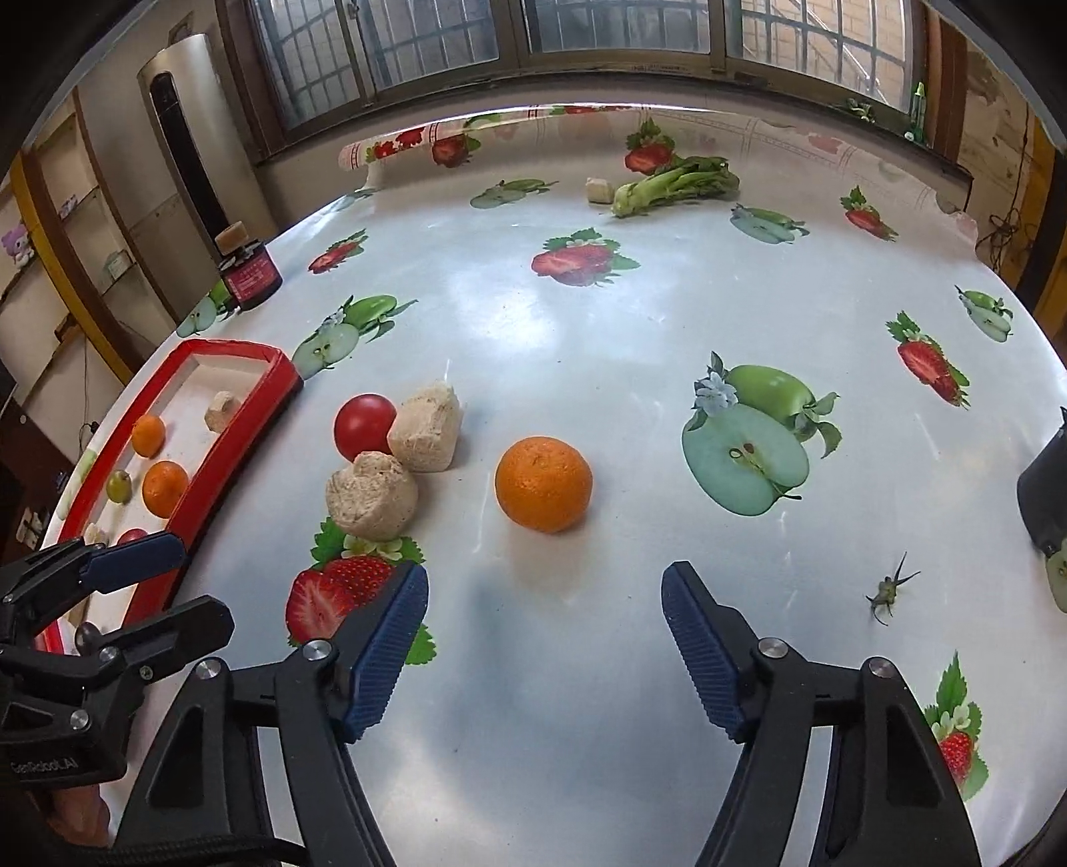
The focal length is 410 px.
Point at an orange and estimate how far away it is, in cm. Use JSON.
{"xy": [542, 477], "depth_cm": 14.0}
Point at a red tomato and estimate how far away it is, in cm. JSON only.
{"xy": [361, 425], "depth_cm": 16.7}
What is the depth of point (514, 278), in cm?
26.2
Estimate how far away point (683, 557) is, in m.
0.144
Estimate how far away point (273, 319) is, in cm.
30.1
